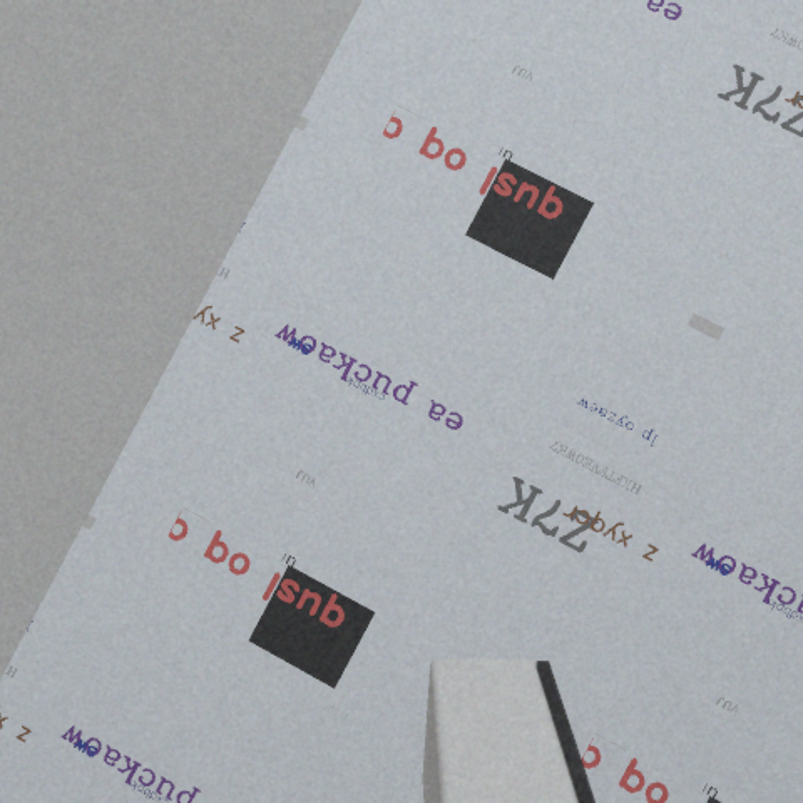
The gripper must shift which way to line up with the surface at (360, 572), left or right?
Left.
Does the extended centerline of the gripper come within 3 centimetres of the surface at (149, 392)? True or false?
False.
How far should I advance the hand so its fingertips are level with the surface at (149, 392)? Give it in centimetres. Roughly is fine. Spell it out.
Ten centimetres.
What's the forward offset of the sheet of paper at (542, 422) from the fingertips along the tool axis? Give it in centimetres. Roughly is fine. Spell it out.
Nine centimetres.
